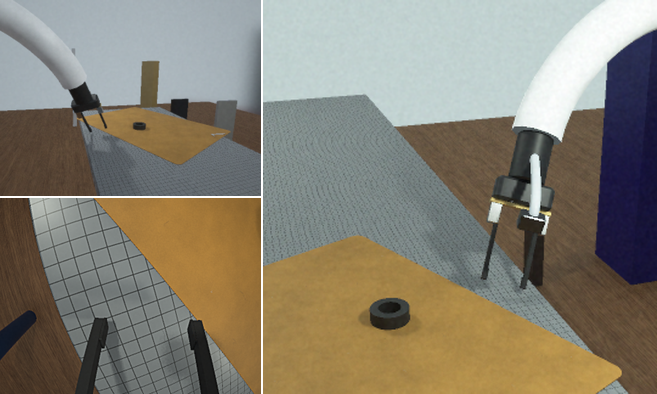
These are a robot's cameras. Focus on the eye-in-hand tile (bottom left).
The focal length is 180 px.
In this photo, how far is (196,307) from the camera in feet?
0.445

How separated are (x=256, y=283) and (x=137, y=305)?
123mm

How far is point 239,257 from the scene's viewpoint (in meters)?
0.136

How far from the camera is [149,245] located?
120mm

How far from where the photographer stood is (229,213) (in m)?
0.127

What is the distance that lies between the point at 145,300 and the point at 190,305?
0.123ft

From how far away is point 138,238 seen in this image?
0.118 metres

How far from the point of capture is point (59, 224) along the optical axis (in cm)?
10.7

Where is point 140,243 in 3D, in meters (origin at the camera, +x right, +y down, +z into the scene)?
(0.007, -0.036, 0.118)

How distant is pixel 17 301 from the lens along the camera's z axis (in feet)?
3.149

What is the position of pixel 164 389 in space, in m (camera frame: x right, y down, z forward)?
(0.030, 0.087, 0.147)

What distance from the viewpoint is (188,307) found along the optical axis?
0.134 metres

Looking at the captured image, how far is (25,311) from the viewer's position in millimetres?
981

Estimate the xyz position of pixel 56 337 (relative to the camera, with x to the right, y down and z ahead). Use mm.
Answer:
(-475, 268, 1046)
